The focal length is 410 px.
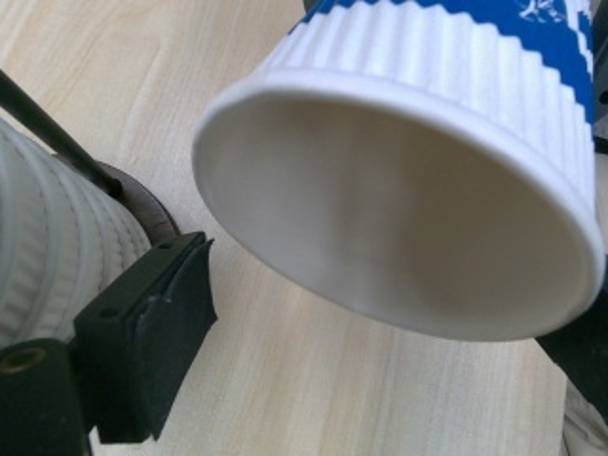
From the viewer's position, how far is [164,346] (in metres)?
0.073

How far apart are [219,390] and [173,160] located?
10.3 centimetres

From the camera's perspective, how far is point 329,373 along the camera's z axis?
177mm

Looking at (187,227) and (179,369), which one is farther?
(187,227)

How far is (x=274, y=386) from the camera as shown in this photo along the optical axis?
0.174 m

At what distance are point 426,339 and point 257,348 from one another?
7.6 centimetres

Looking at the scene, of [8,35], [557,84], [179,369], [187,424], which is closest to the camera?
[557,84]

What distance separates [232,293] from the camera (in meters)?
0.181

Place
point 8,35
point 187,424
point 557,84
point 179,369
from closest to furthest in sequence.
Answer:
1. point 557,84
2. point 179,369
3. point 187,424
4. point 8,35

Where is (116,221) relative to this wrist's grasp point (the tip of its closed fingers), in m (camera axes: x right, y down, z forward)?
(-0.079, -0.010, 0.029)

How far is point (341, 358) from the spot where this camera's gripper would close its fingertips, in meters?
0.083

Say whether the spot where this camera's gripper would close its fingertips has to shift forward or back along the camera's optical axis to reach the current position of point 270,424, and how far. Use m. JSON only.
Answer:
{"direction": "forward", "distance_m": 0.058}

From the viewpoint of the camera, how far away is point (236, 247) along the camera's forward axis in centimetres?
18.6

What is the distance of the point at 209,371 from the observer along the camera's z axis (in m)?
0.173

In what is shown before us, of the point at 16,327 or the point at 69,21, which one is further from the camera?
the point at 69,21

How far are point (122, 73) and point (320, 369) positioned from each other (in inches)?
6.48

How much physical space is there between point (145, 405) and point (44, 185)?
0.190ft

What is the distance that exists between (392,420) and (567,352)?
0.118 metres

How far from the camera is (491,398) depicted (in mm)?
182

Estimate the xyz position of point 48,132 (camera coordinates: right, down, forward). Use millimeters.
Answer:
(-72, -27, 120)

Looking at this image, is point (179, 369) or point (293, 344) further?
point (293, 344)

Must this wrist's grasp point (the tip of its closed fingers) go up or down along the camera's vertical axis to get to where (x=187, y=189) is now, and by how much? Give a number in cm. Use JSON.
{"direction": "up", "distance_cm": 2.5}

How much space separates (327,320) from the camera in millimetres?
183

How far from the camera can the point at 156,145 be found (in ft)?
0.631

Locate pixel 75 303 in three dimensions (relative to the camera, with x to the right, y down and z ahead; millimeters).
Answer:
(-56, 18, 104)

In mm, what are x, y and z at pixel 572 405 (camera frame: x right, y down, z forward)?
(181, 120, 266)
